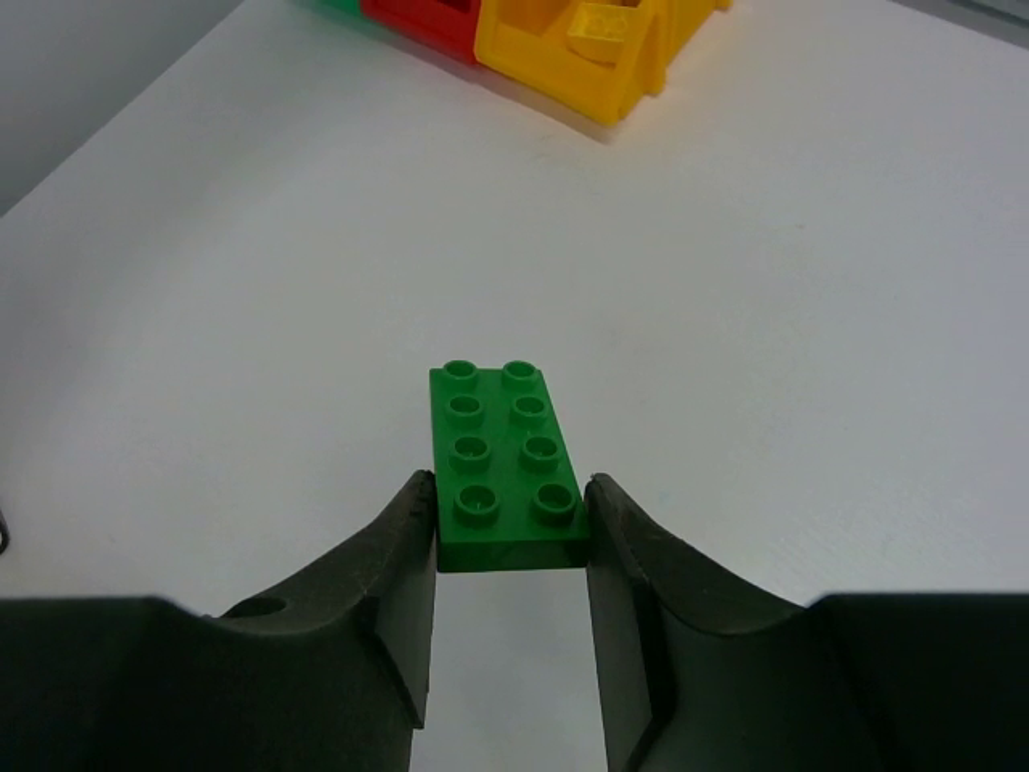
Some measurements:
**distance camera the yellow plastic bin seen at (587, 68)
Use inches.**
15.6 inches.

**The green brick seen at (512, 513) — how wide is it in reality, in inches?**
1.2 inches.

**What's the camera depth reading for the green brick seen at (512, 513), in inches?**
5.1 inches.

